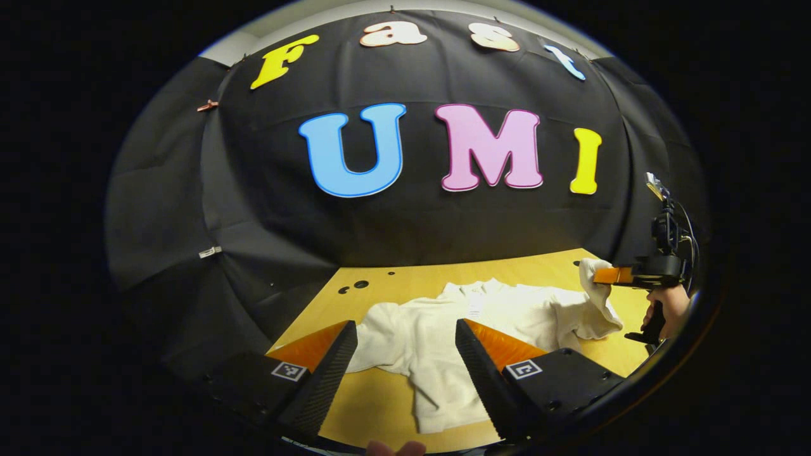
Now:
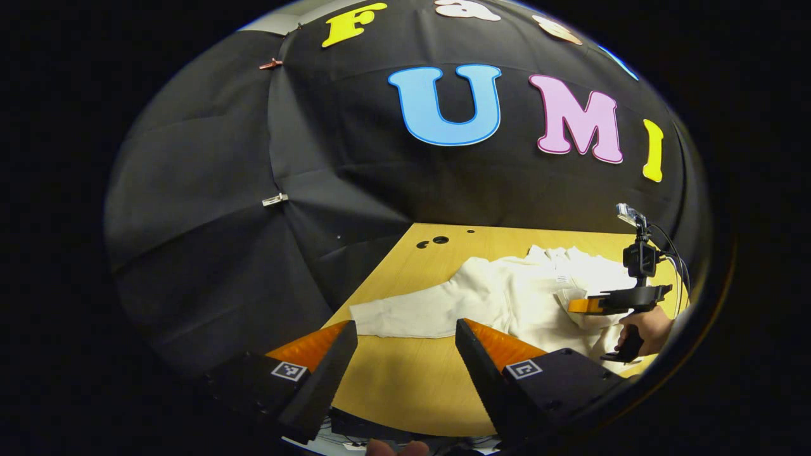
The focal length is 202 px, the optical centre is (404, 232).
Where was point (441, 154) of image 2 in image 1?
[349, 204]
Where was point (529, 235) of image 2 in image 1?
[448, 271]
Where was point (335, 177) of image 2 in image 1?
[261, 228]
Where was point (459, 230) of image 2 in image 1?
[380, 273]
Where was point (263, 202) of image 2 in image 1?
[200, 255]
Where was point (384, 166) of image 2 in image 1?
[302, 217]
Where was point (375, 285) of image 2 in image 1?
[298, 330]
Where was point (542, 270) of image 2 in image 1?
[454, 307]
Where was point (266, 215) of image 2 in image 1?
[204, 267]
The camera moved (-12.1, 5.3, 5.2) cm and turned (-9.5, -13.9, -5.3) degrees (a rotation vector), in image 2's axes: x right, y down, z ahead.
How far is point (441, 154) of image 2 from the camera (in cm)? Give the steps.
In image 1: (349, 204)
Lens distortion: too large to triangulate
Estimated depth ≈ 58.0 cm
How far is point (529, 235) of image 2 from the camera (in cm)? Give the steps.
In image 1: (448, 271)
Lens distortion: too large to triangulate
Estimated depth ≈ 59.9 cm
